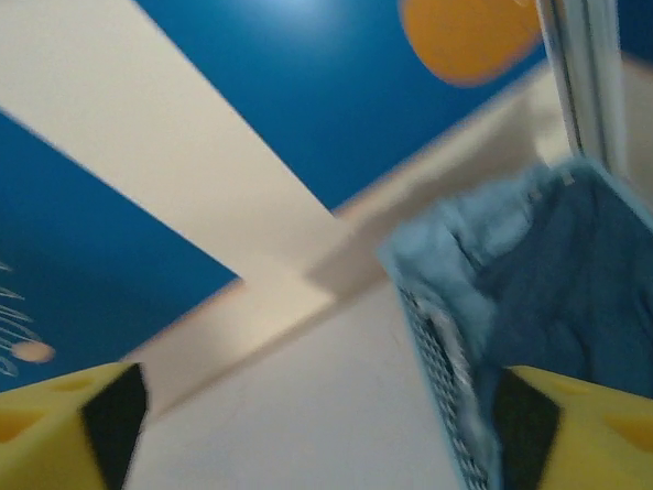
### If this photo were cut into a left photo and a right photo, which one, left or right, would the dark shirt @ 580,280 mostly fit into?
Right

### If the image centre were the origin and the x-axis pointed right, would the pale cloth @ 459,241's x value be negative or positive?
Positive

